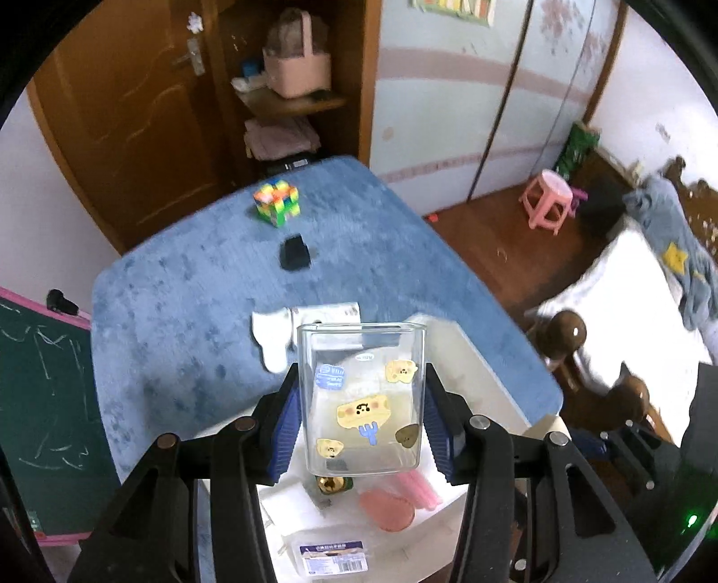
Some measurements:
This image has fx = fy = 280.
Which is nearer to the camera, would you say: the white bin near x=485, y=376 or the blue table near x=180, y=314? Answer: The white bin
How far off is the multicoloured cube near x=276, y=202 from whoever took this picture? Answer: 41 centimeters
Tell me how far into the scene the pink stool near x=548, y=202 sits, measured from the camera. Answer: 127 centimeters
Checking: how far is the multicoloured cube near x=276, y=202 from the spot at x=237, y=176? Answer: 111 centimeters
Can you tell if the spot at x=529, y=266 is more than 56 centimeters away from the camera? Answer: Yes
